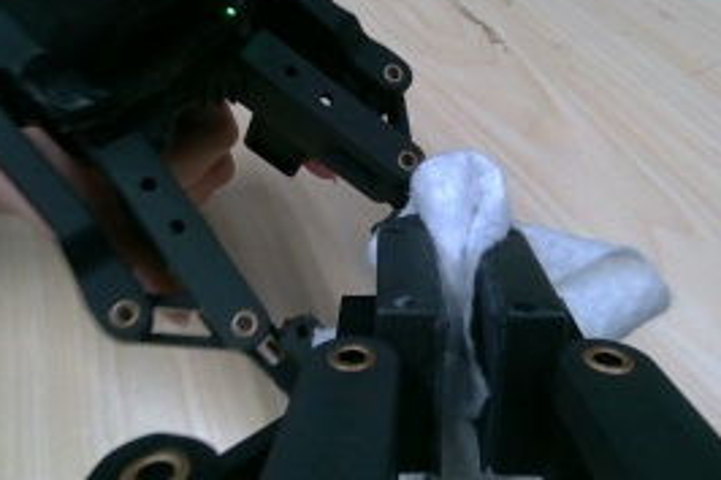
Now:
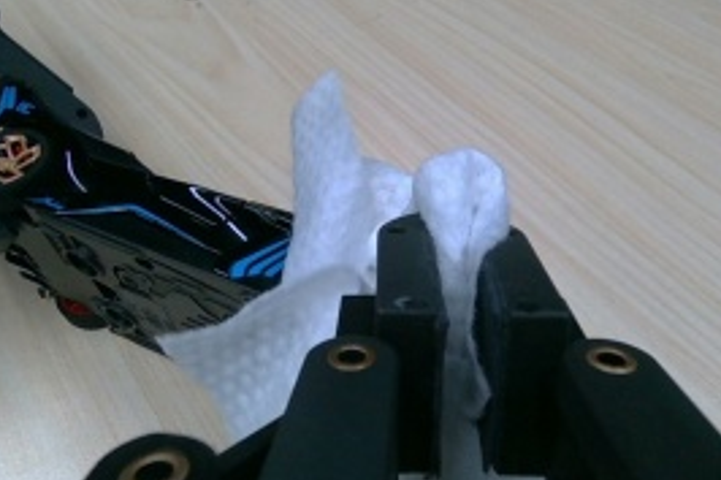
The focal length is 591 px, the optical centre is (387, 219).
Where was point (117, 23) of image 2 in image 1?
[425, 69]
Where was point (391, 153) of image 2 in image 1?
out of view
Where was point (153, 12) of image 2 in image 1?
[459, 57]
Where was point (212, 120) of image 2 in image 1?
[535, 186]
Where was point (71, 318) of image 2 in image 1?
hidden
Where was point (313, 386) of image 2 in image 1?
on the gripper
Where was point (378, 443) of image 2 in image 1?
on the gripper
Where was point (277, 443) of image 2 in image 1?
on the gripper
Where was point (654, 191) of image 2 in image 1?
out of view
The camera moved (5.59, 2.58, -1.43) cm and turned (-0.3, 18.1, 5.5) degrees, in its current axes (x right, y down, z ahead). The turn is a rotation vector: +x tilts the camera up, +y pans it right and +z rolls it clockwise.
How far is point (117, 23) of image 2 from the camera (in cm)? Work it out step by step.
In image 1: (425, 69)
Lens distortion: small
Corrected for the turn = (425, 69) rotated by (0.3, -18.1, -5.5) degrees = (220, 67)
Disparity in x = 220 - 117 = 103 px
Pixels from centre = 220 - 387 = -167 px
Depth = (focal length · move right - pixels from centre · move ahead) / disparity = (591 · 5.59 - (-167) · (-1.43)) / 103 = (3303.69 - 238.81) / 103 = 3064.88 / 103 = 29.8 cm
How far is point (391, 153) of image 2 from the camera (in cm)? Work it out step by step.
In image 1: out of view, so can't triangulate
Depth by eye ≈ 24.3 cm
